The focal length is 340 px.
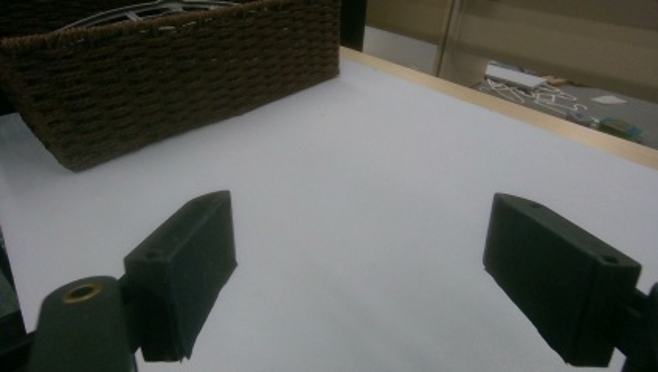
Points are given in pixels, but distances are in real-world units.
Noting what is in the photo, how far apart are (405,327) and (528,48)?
167.1 cm

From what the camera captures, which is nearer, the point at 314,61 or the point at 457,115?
the point at 457,115

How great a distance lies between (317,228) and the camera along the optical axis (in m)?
0.275

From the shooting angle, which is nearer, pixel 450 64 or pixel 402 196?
pixel 402 196

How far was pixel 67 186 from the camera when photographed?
0.311 metres

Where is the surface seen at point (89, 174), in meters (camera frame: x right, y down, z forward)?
(-0.232, -0.011, 0.325)

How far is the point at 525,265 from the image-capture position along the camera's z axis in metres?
0.085

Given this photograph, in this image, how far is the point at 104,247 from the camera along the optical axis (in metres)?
0.256

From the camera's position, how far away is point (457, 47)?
5.595 ft

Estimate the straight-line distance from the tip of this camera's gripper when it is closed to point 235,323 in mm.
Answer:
144

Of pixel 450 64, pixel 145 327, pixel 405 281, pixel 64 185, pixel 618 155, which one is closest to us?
pixel 145 327

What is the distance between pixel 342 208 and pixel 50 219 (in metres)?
0.244

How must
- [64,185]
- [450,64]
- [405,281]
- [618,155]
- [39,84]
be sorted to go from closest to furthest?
[405,281] → [39,84] → [64,185] → [618,155] → [450,64]

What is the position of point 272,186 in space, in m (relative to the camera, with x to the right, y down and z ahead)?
(-0.052, 0.001, 0.316)

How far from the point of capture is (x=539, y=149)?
375 millimetres

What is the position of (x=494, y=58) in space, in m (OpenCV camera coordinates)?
(0.791, -0.611, 1.601)

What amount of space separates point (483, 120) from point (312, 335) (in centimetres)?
34.9

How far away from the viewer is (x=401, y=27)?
6.109 feet

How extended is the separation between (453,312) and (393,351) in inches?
1.98

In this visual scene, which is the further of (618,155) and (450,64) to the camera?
(450,64)

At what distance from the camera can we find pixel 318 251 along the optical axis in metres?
0.257

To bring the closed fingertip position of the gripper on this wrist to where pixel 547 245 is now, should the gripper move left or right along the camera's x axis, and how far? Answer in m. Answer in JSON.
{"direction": "right", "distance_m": 0.042}

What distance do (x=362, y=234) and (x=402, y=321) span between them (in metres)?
0.077

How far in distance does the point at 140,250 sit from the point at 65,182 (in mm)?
325

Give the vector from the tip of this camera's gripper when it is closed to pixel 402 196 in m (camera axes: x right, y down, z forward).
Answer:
(0.059, 0.003, 0.197)

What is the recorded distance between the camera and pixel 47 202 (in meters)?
0.294

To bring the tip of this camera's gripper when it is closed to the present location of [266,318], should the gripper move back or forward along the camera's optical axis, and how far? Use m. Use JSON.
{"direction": "forward", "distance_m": 0.102}
